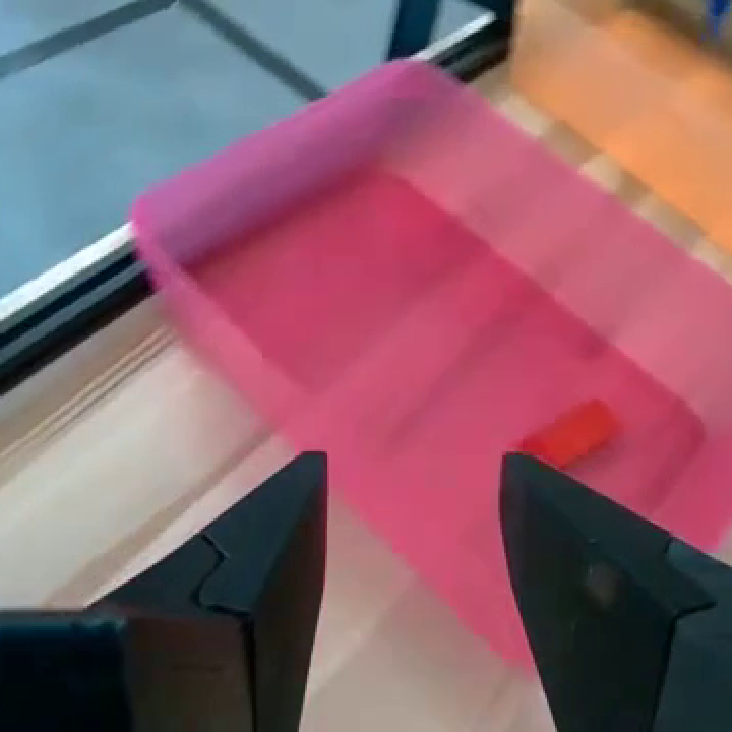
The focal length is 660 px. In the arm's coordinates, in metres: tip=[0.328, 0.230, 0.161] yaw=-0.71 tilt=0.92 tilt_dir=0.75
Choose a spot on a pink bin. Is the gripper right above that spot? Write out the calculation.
Pink bin: at (318, 306)
Going straight down, the gripper lands at: (332, 659)
Gap right in the picture ≈ -0.011 m
Gap up in the picture ≈ 0.165 m
Picture right, in the arm's axes = (cos(yaw), sin(yaw)) = (cos(-0.71), sin(-0.71)) = (0.758, -0.652)
Picture up, in the arm's axes = (-sin(yaw), cos(yaw)) = (0.652, 0.758)
Move = gap right × picture right + gap up × picture up = -0.011 × (0.758, -0.652) + 0.165 × (0.652, 0.758) = (0.099, 0.132) m
New position = tip + move = (0.328, 0.230) + (0.099, 0.132) = (0.427, 0.362) m
Distance to move = √(0.099² + 0.132²) = 0.165 m
Lined up (within 0.02 m)? 0.165 ≥ 0.02, so no
